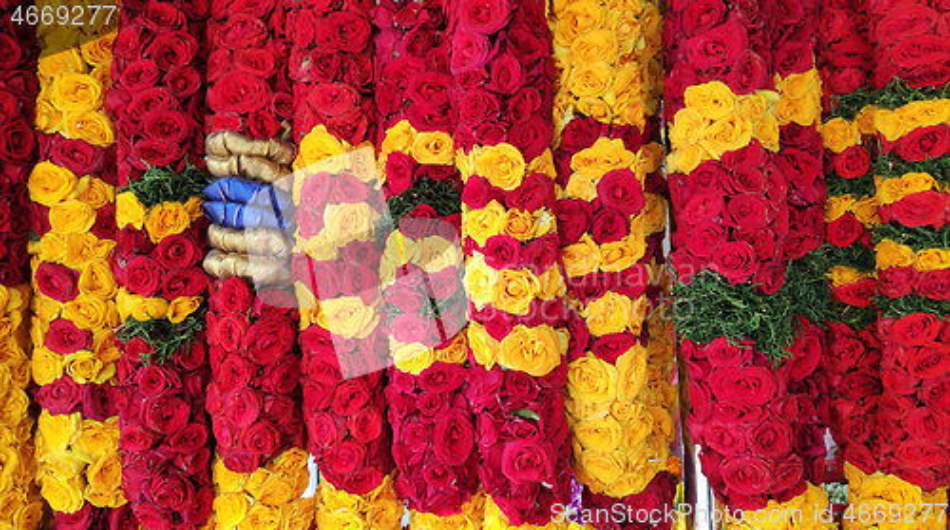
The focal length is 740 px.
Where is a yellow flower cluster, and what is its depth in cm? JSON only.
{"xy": [624, 415], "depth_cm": 64.6}
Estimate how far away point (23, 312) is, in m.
0.750
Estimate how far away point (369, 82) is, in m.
0.683
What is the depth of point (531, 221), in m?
0.620
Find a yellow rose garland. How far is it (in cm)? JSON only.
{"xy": [86, 257], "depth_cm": 72.2}
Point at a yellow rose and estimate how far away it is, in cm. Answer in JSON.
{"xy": [532, 350], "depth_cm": 61.3}
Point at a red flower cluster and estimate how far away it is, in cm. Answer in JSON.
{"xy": [253, 375], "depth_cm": 67.2}
